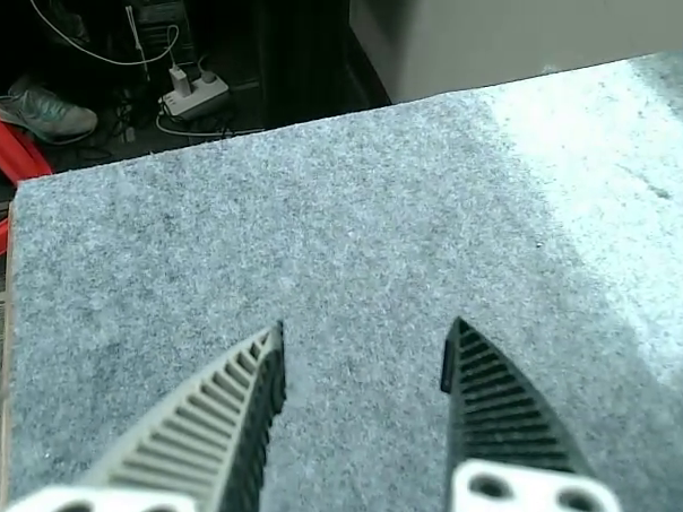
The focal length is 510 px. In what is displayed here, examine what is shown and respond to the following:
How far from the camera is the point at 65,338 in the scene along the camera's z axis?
231mm

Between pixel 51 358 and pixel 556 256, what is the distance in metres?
0.255

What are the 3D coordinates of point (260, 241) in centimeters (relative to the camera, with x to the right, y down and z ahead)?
(-4.1, -0.7, 26.0)

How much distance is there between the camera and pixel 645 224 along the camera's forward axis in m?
0.301

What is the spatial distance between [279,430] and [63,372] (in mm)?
98

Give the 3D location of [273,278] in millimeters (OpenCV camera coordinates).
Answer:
(-34, 11, 253)

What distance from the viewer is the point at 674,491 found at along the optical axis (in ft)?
0.748

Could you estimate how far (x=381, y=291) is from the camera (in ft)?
0.843

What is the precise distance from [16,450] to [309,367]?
0.126 metres

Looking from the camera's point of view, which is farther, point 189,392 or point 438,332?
point 438,332

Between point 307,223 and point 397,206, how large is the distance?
51 mm

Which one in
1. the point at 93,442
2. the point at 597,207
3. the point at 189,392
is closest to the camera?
the point at 189,392

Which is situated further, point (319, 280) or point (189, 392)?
point (319, 280)

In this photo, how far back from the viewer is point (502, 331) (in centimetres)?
25.5

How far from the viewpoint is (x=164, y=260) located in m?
0.249

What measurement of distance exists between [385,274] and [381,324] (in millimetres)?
27

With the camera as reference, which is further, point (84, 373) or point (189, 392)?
point (84, 373)

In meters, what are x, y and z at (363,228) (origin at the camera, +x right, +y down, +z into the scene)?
(0.012, -0.014, 0.271)

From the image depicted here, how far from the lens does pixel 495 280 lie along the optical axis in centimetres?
27.0

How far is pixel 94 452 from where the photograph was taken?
0.215m

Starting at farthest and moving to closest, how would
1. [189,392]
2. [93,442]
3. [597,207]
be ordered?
[597,207] > [93,442] > [189,392]

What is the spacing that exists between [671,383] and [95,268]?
28.3 cm

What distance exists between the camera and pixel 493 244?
11.02 inches
